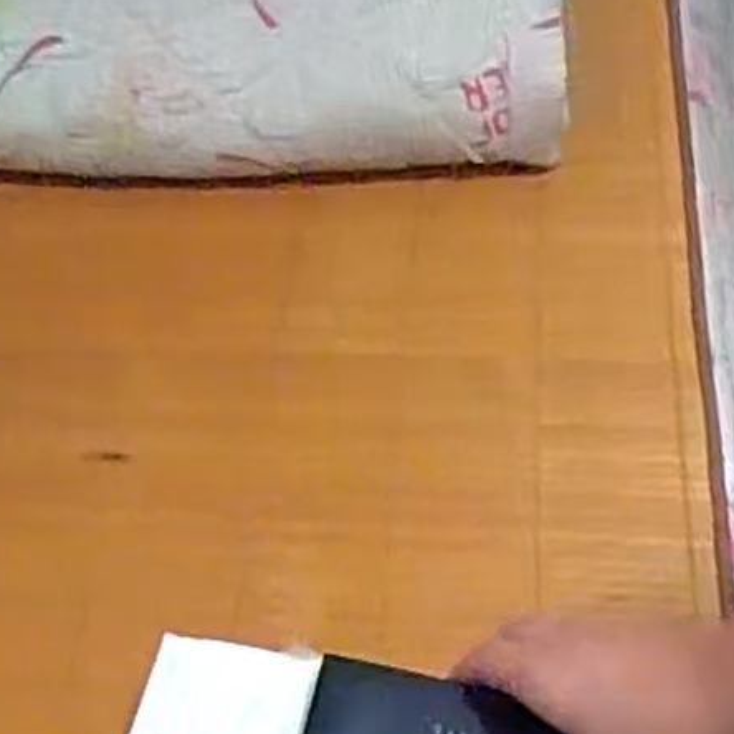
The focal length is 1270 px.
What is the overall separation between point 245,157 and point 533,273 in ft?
0.67

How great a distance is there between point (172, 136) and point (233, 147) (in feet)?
0.14

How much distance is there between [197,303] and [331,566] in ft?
0.67

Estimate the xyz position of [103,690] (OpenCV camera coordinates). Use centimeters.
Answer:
(-13.8, 16.9, 66.3)

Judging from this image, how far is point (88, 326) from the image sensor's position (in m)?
0.79

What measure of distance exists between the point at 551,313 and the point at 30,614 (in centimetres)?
36.3

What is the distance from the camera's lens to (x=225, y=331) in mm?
789

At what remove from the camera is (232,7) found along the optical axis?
0.87 meters

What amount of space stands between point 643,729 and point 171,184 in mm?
519

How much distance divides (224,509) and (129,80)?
0.31 metres

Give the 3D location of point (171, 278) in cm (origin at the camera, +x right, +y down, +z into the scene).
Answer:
(-12.7, -5.7, 81.5)

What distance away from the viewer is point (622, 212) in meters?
0.87

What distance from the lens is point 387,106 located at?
0.82 meters

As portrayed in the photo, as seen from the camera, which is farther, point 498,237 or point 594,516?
point 498,237

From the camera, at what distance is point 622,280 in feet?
2.68

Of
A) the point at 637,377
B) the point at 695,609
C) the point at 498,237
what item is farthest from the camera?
the point at 498,237

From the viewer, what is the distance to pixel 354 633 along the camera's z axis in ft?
2.24

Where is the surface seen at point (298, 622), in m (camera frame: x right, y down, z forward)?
(-0.037, 0.137, 0.685)

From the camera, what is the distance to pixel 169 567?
688 millimetres

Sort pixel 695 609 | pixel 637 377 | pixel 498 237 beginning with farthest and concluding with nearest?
pixel 498 237 > pixel 637 377 > pixel 695 609

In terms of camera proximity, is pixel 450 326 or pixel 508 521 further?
pixel 450 326

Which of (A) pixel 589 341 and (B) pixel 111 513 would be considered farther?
(A) pixel 589 341

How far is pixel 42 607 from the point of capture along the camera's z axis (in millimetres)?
677
